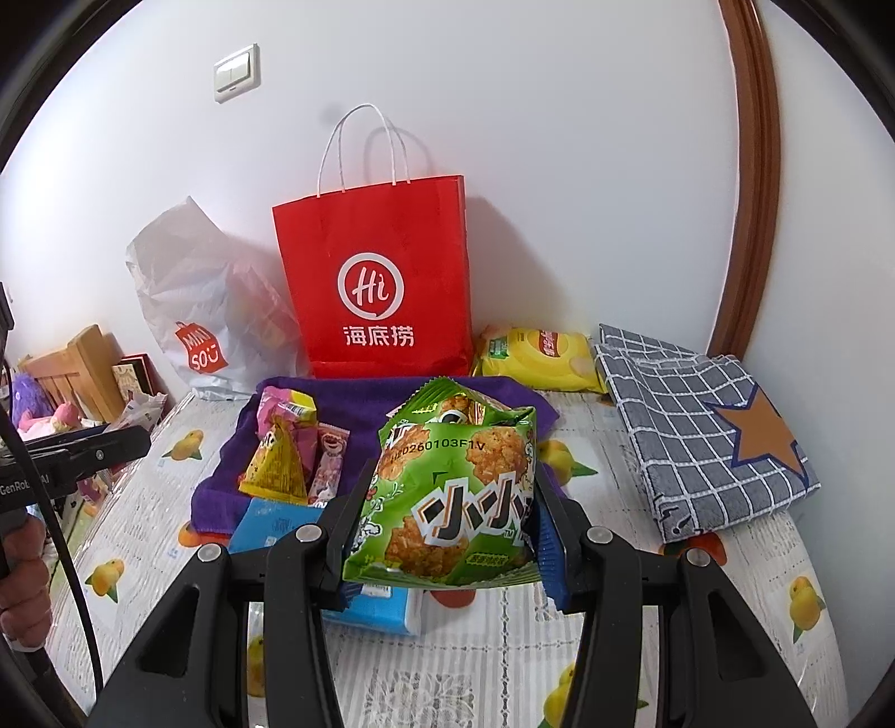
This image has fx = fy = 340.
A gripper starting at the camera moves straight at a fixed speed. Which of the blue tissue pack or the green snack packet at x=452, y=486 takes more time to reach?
the blue tissue pack
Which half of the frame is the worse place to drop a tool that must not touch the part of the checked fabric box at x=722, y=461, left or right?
right
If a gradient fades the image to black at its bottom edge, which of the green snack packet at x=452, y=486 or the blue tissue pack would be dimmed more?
the blue tissue pack
